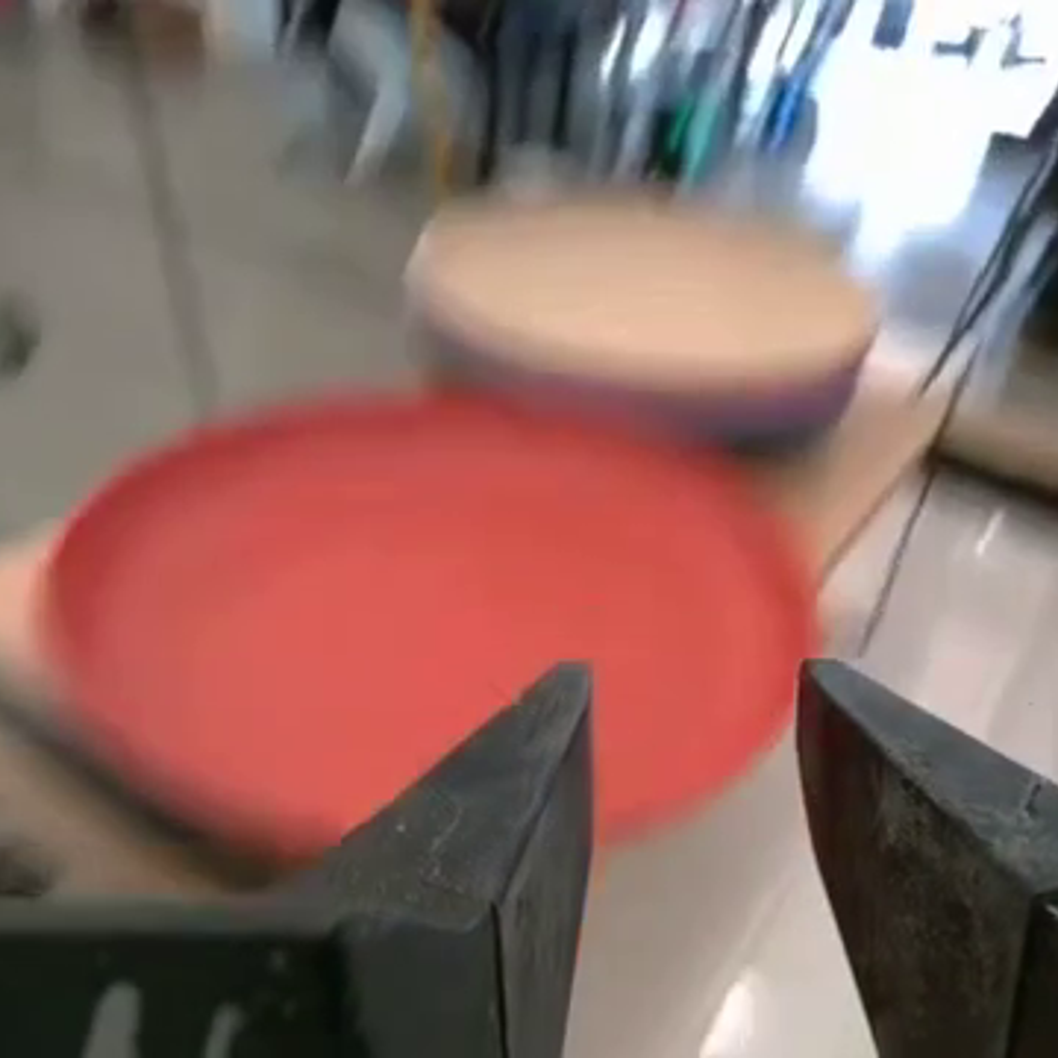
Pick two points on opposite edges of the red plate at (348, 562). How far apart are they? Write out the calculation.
True size ≈ 19.4 cm
Edges: (48, 640), (812, 603)
Size in pixels = sqrt((812 - 48)^2 + (640 - 603)^2) = 765 px
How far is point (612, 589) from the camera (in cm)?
29.2
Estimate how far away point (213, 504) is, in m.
0.277
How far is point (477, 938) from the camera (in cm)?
5.2
